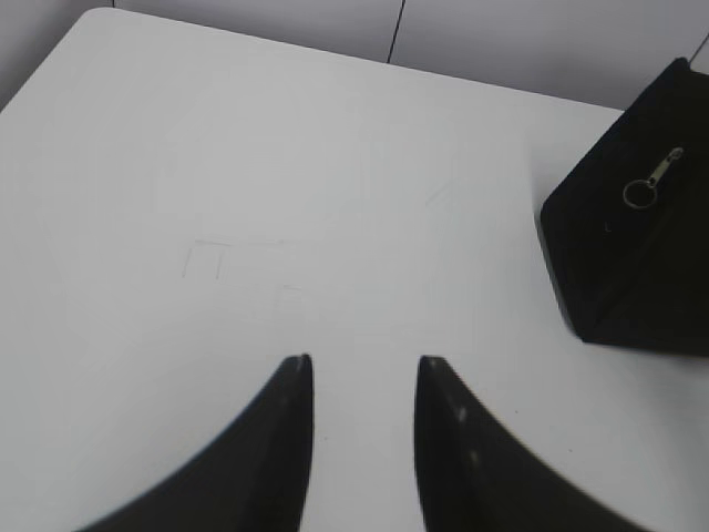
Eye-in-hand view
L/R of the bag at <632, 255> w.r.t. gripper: right
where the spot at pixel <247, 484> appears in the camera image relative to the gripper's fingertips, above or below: below
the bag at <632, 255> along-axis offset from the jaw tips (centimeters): 22.7
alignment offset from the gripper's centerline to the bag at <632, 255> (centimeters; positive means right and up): (17.2, -5.3)
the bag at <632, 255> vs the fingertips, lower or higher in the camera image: higher
